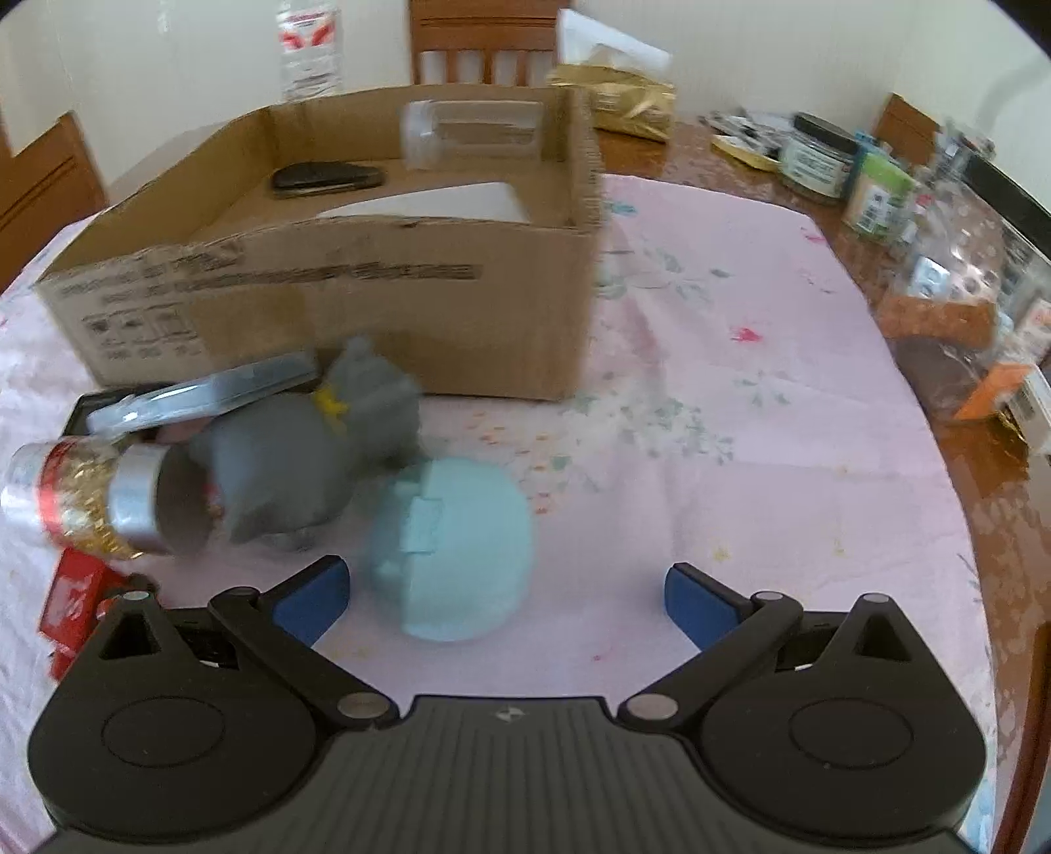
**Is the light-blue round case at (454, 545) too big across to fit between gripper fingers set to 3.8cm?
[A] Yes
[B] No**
A

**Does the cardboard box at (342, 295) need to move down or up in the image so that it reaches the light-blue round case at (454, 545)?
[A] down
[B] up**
A

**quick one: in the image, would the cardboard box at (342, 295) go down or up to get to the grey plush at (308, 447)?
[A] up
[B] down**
B

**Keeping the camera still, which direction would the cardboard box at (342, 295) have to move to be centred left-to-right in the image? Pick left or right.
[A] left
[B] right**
B

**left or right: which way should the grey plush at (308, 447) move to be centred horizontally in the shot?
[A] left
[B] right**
B

